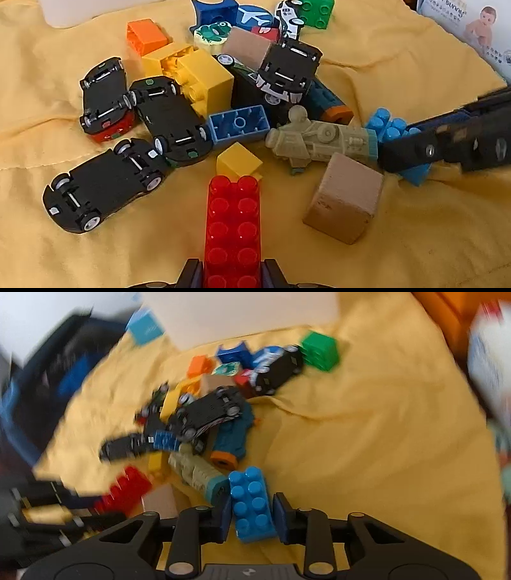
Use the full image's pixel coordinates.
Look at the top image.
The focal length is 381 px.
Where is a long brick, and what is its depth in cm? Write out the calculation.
Pixel: (234, 254)
Edge pixels: (203, 257), (260, 258)
Size in the image = sqrt((260 - 203)^2 + (258 - 257)^2) = 57 px
True size ≈ 2.1 cm
Depth = focal length * true size / size in the image = 381 * 2.1 / 57 = 14.0 cm
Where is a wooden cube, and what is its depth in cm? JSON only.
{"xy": [346, 198], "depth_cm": 16.6}
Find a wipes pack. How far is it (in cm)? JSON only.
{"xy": [490, 17], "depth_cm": 28.7}
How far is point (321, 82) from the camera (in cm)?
22.7
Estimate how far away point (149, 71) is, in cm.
23.1
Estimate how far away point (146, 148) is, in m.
0.189
